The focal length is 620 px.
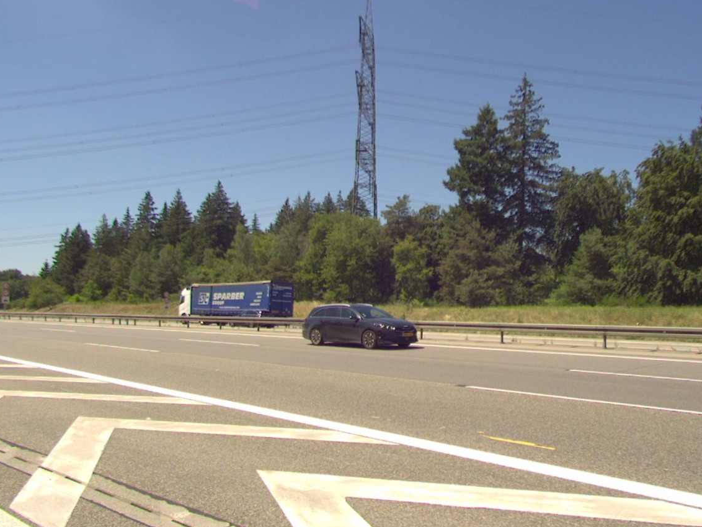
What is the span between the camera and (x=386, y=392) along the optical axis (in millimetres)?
10953

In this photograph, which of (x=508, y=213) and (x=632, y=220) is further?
(x=508, y=213)

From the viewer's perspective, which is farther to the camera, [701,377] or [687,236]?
[687,236]

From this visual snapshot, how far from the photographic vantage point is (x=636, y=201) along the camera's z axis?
64.0 meters

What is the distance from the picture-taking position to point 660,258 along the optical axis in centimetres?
6221

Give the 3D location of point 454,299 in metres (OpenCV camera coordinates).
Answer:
(12.82, 4.35, 75.71)

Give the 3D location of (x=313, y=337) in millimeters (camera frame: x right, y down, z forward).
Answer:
(-1310, 2555, 21976)

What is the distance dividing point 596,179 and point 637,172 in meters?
11.0

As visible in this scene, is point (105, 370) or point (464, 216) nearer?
point (105, 370)

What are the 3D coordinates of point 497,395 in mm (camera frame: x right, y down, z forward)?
(2485, 2157, 10235)

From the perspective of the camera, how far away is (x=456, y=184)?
256ft

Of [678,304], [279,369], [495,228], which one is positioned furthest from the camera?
[495,228]

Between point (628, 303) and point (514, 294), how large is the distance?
1352cm

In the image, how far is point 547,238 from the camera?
78913mm

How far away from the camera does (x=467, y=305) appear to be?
68.6 m

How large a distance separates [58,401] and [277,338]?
1285 centimetres

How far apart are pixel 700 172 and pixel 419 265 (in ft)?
107

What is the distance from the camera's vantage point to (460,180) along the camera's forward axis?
7965 centimetres

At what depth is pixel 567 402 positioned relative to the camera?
9.27 metres

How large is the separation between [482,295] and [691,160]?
990 inches

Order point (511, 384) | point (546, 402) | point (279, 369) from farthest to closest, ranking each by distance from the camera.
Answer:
point (279, 369) > point (511, 384) > point (546, 402)

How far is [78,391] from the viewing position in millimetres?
11981

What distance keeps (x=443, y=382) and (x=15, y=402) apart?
25.4ft
